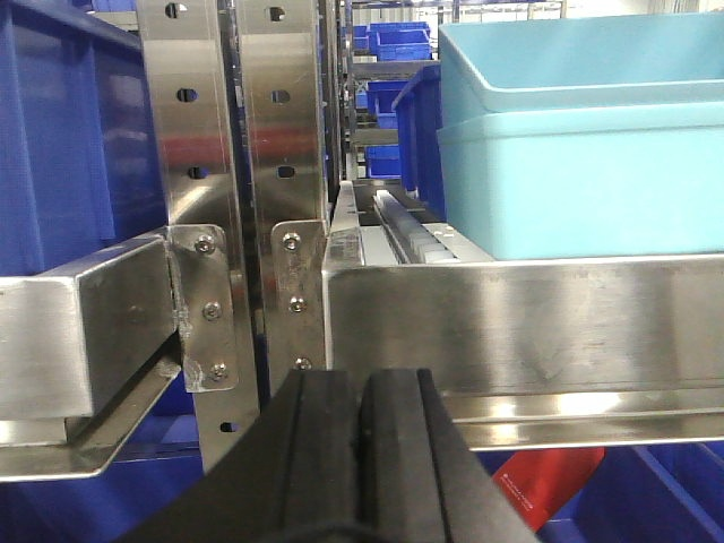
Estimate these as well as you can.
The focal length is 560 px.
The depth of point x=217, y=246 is 356 millimetres.
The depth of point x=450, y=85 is 477 millimetres.
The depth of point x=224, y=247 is 359 millimetres.
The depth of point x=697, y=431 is 285 millimetres.
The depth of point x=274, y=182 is 379 millimetres.
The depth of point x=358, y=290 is 269 millimetres.
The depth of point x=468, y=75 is 406 millimetres.
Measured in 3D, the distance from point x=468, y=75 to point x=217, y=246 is 217 millimetres.
